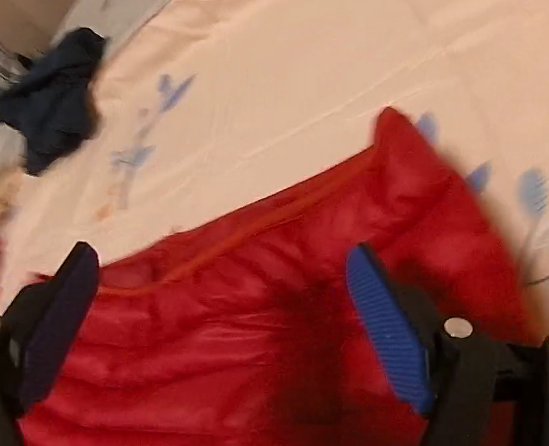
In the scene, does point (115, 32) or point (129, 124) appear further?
point (115, 32)

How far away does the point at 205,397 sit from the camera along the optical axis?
6.41 inches

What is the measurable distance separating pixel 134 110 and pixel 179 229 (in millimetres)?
315

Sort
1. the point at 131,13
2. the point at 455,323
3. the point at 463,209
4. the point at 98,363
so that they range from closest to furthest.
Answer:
the point at 455,323, the point at 463,209, the point at 98,363, the point at 131,13

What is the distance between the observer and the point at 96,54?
0.67 metres

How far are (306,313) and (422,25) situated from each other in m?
0.24

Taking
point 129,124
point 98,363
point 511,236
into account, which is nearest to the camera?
point 511,236

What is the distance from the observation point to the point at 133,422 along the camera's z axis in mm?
175

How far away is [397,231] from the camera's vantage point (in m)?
0.17

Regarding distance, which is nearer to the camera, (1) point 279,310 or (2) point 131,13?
(1) point 279,310

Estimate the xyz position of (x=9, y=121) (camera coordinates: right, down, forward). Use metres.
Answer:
(-0.576, -0.200, 0.712)

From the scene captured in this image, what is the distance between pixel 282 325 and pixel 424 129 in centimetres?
15.8

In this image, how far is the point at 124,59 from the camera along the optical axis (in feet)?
1.97

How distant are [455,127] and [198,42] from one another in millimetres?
442

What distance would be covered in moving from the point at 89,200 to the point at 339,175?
463 mm

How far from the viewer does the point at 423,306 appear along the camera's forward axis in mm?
90

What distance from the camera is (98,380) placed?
20.9 centimetres

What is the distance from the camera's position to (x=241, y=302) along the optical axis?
189 millimetres

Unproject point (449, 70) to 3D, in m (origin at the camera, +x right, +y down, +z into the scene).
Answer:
(0.126, -0.100, 0.247)

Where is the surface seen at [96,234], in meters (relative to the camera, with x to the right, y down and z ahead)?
(-0.225, 0.022, 0.479)

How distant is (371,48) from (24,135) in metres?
0.74

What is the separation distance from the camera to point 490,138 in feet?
0.69

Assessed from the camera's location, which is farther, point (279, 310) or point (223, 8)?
point (223, 8)
